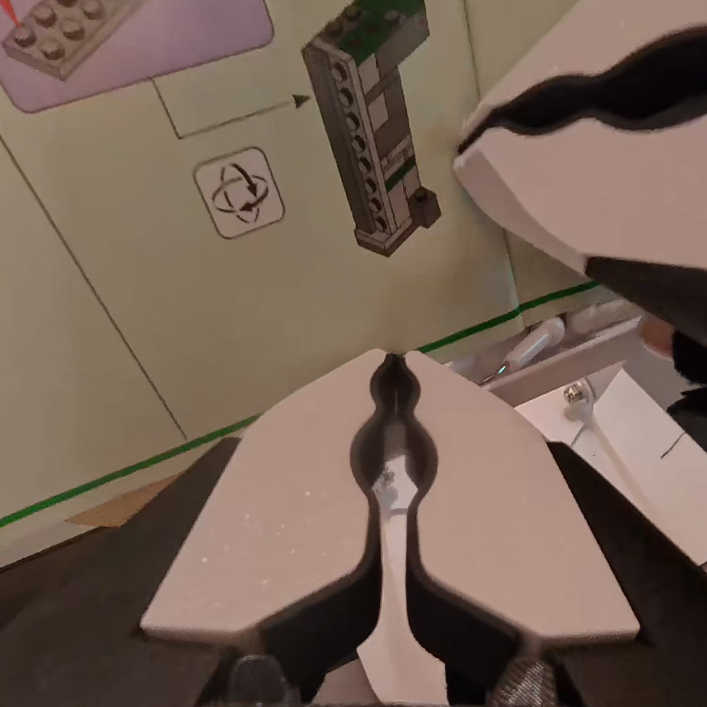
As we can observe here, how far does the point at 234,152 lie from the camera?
108 mm

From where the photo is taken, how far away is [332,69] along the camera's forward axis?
107mm

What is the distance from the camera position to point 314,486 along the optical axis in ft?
0.27

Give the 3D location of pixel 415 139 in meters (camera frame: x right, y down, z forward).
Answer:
(0.015, -0.046, 0.117)

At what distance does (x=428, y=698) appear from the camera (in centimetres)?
23.8

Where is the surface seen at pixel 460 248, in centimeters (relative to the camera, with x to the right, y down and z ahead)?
(2.8, -2.6, 12.9)

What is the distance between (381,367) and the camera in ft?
0.38

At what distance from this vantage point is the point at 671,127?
7.9cm

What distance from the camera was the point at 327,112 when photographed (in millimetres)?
110

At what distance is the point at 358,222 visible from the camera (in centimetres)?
12.0

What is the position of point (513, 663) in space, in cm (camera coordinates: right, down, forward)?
(1.9, 3.7, 5.7)

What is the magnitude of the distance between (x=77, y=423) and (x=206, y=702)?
0.281 ft

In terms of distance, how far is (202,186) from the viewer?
0.11 m
